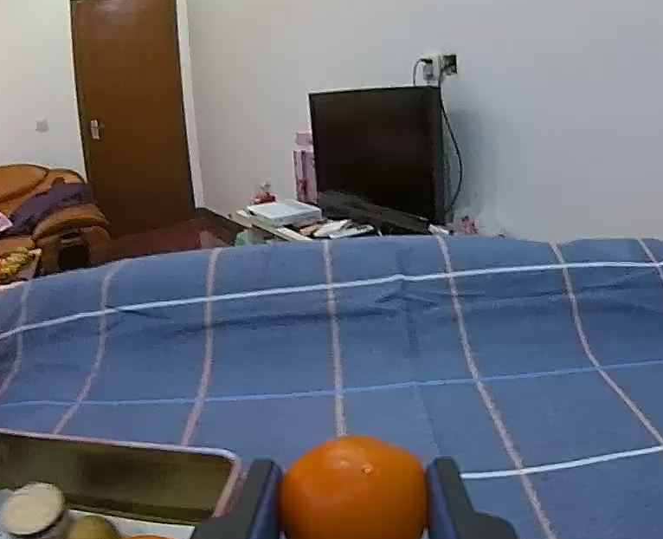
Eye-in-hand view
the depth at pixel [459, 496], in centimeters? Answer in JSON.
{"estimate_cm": 9.5}
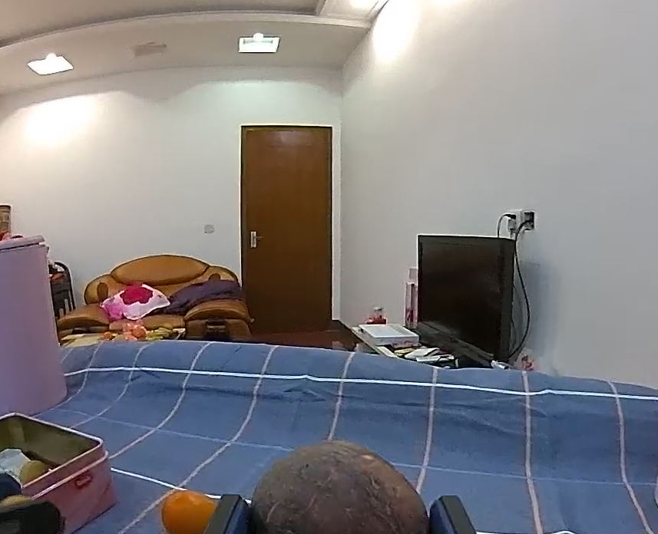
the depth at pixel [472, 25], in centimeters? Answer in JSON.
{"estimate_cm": 198.2}
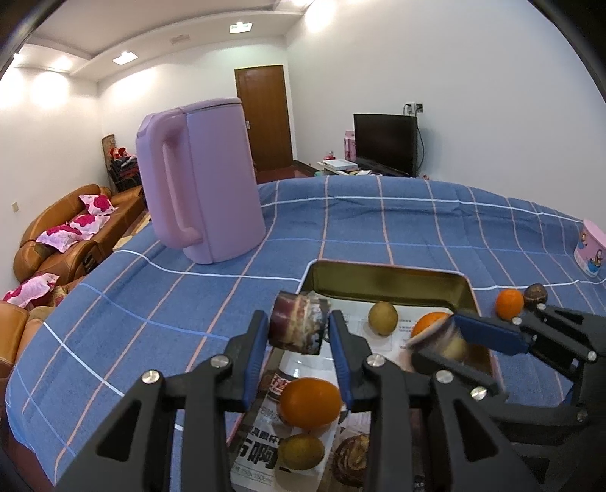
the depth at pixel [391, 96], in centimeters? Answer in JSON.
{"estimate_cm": 143.1}
